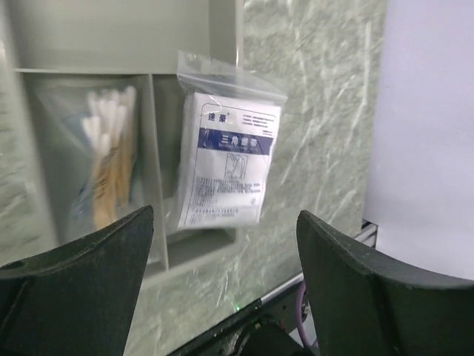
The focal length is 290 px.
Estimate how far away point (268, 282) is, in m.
0.358
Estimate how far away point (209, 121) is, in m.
0.188
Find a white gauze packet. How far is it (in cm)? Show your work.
Position in the image: (229, 133)
Opposite edges: (217, 227), (234, 99)
Span in pixels = √((234 - 217)² + (227 - 99)²) = 129 px
True span ≈ 9.2 cm
Distance from the camera = focal length × true span / span in pixels = 290 × 9.2 / 129 = 20.7 cm
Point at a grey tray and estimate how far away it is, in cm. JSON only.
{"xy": [58, 41], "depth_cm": 17.0}
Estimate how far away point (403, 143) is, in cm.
42.8
